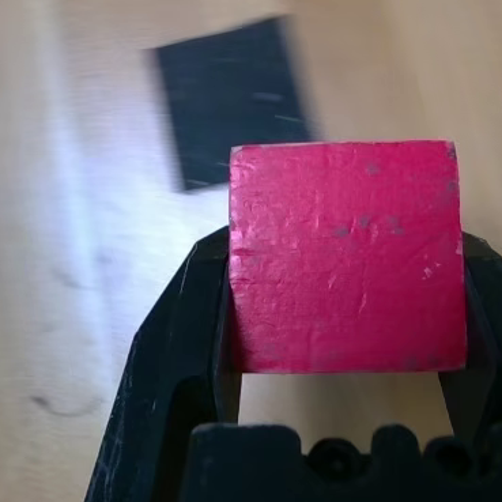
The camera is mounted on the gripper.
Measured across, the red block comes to 1.6 inches.
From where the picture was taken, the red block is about 3.6 inches away.
